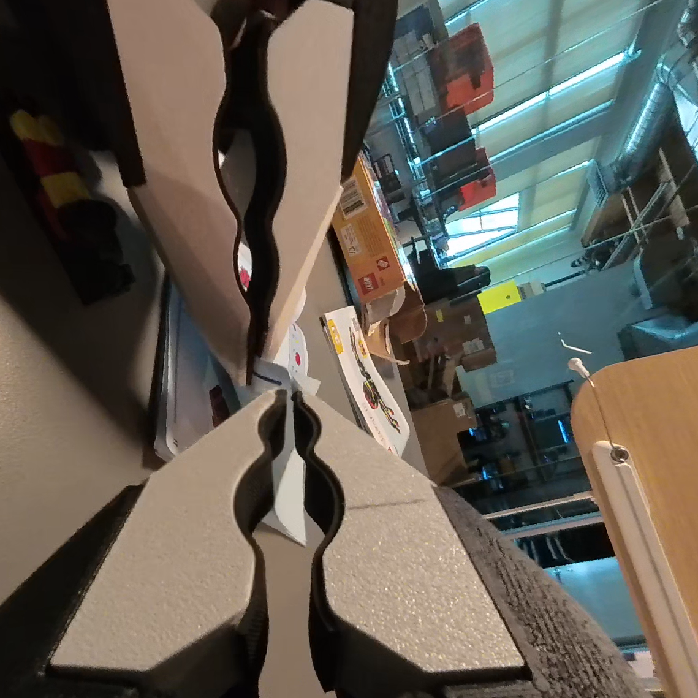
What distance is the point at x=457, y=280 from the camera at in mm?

4233 mm

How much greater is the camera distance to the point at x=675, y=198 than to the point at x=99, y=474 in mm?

5100 mm

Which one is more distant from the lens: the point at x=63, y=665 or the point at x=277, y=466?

the point at x=277, y=466

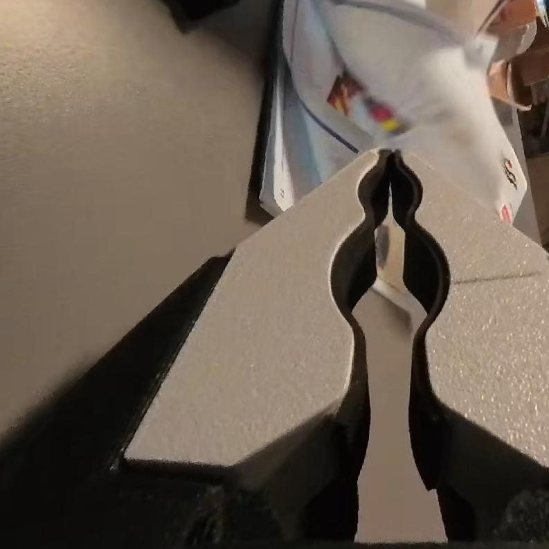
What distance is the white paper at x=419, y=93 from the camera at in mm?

162 mm

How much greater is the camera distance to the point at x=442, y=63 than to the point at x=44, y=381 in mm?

58 mm

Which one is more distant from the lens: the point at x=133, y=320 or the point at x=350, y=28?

the point at x=350, y=28

